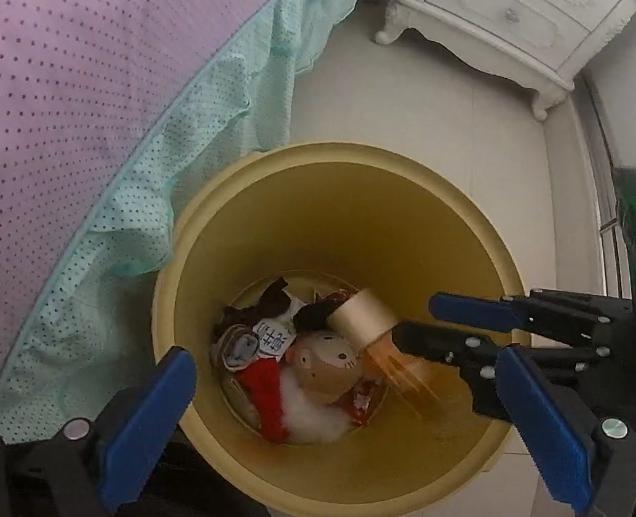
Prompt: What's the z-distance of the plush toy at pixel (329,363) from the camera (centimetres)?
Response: 43.7 cm

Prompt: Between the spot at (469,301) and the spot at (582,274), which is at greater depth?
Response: the spot at (582,274)

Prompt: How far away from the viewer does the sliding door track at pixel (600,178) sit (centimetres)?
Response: 60.8 cm

